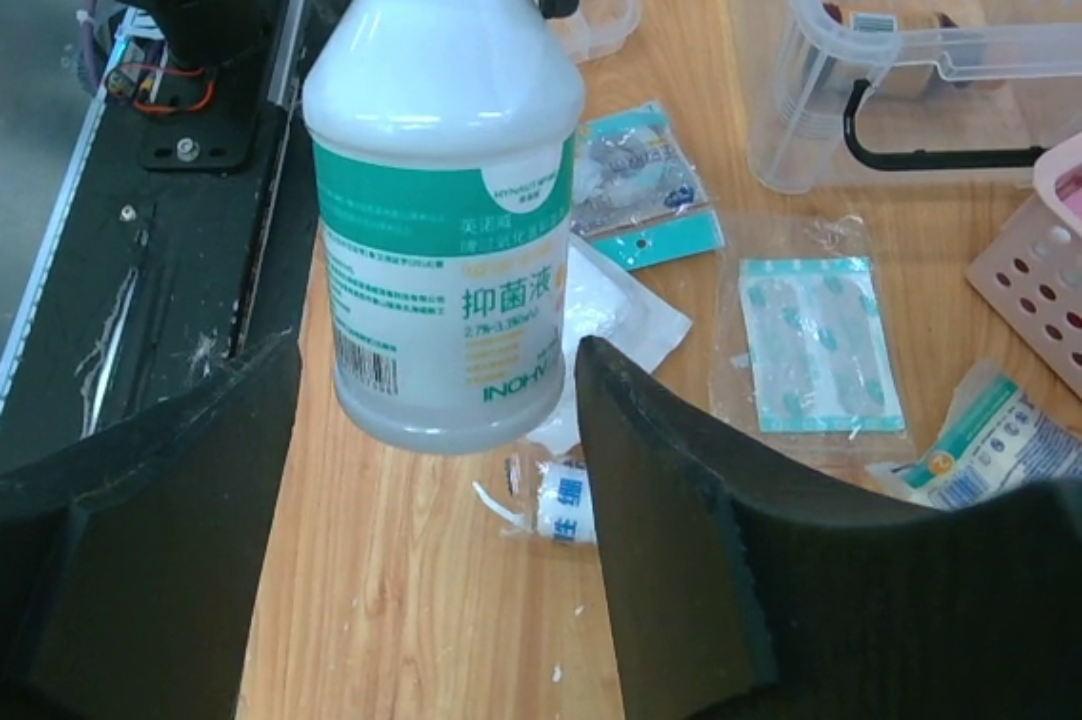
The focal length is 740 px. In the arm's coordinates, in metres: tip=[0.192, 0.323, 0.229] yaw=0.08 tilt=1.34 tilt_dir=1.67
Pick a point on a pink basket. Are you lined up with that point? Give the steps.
Pink basket: pixel (1029, 273)
Spot straight below the gripper: (434, 355)
Error right in the image ≈ 0.242 m
Error up in the image ≈ 0.091 m
Image right, in the arm's axes = (cos(yaw), sin(yaw)) = (cos(0.08), sin(0.08)) = (0.997, 0.080)
Image up, in the arm's axes = (-sin(yaw), cos(yaw)) = (-0.080, 0.997)
Move = error right × image right + error up × image up = 0.242 × (0.997, 0.080) + 0.091 × (-0.080, 0.997) = (0.234, 0.110) m
Goal = tip + move = (0.192, 0.323) + (0.234, 0.110) = (0.426, 0.433) m
Distance to move = √(0.234² + 0.110²) = 0.259 m
Lined up (within 0.02 m)? 0.259 ≥ 0.02, so no
